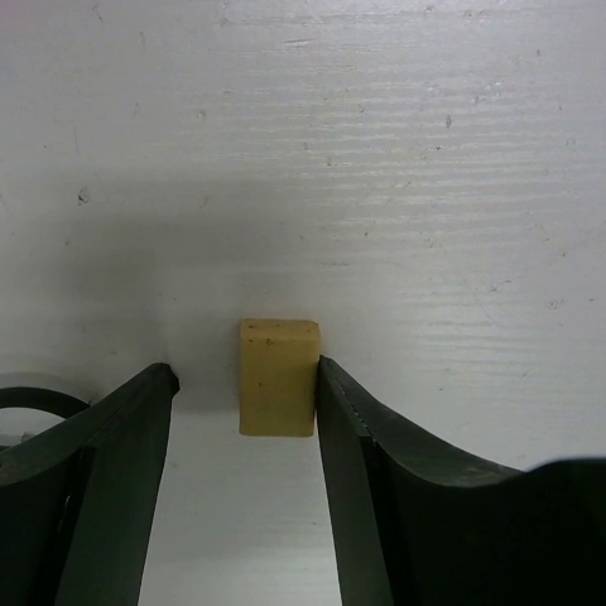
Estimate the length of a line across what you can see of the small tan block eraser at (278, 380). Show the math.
True span ~ 3.5 cm
Edges: (278, 435), (280, 319)
Span in pixels = sqrt((280 - 278)**2 + (435 - 319)**2) = 116 px
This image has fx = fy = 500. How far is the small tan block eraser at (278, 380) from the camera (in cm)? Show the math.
Depth = focal length * true span / span in pixels = 500 * 3.5 / 116 = 15.1 cm
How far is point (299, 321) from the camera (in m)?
0.143
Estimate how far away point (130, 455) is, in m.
0.101
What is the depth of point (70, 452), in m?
0.080
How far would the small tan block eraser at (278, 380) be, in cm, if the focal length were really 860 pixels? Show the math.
Depth = focal length * true span / span in pixels = 860 * 3.5 / 116 = 25.9 cm
